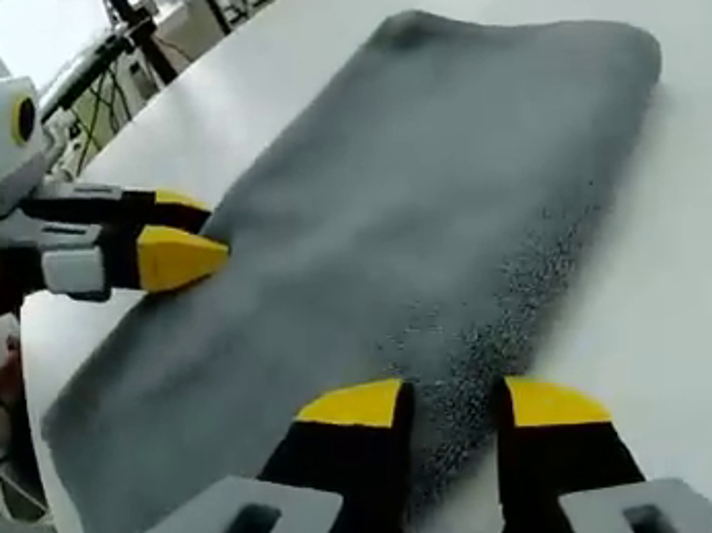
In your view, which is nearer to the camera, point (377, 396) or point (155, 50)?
point (377, 396)

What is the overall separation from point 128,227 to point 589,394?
0.213 meters

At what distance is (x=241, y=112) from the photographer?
36.4 cm

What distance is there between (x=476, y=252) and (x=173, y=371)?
13.2cm

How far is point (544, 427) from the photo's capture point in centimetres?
8.4

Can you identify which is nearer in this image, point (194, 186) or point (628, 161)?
point (628, 161)

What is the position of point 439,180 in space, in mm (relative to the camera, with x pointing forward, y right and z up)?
(165, 32, 34)

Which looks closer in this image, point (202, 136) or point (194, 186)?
point (194, 186)

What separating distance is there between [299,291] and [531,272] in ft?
0.282

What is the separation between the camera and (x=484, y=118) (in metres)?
0.171

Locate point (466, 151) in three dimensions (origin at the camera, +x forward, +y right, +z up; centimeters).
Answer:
(16.7, 4.4, 4.6)

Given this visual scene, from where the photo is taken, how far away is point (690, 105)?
14.7cm

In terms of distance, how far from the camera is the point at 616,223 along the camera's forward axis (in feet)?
0.460

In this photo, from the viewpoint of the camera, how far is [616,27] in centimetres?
15.2

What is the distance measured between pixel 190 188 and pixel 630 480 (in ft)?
1.078

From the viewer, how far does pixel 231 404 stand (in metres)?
0.151

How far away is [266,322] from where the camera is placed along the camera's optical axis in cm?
16.6
